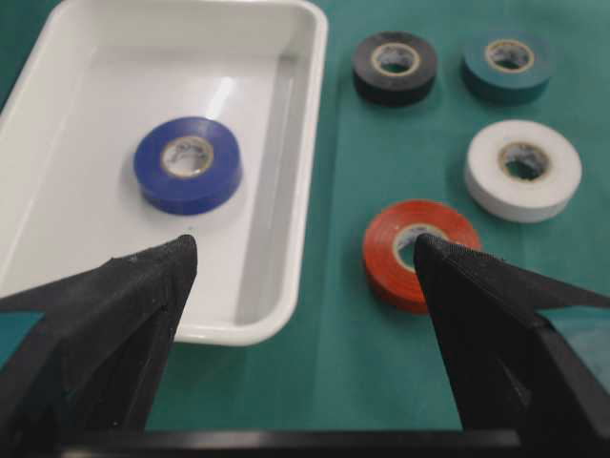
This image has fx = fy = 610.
how far between the spot at pixel (516, 197) and the spot at pixel (408, 326)
(Unit: cm) Reply in plain English.
Straight-line distance, the spot at pixel (516, 197) to the spot at pixel (408, 326): 11.4 cm.
which is nearer, the spot at pixel (147, 28) or the spot at pixel (516, 197)
Reply in plain English.
The spot at pixel (147, 28) and the spot at pixel (516, 197) differ in depth, and the closer of them is the spot at pixel (516, 197).
What's the range from the camera to the spot at pixel (286, 141)? (Unit: cm) Reply in plain English.
The z-distance from the camera to the spot at pixel (286, 141) is 45.4 cm.
How far from the camera would you say the spot at pixel (293, 133) is? (Unit: cm) Reply in plain English.
The distance from the camera to the spot at pixel (293, 133) is 44.5 cm.
please estimate depth for the spot at pixel (408, 326)
(Unit: cm) Reply in plain English.
The z-distance from the camera to the spot at pixel (408, 326) is 37.5 cm.
In this picture, how far from the camera is the spot at pixel (243, 231)? (Unit: cm) Reply in plain English.
From the viewpoint of this photo, the spot at pixel (243, 231) is 41.5 cm away.
What's the distance from my viewpoint to the spot at pixel (137, 114)? (Unit: cm) Reply in plain English.
In camera coordinates, the spot at pixel (137, 114) has a depth of 47.7 cm.
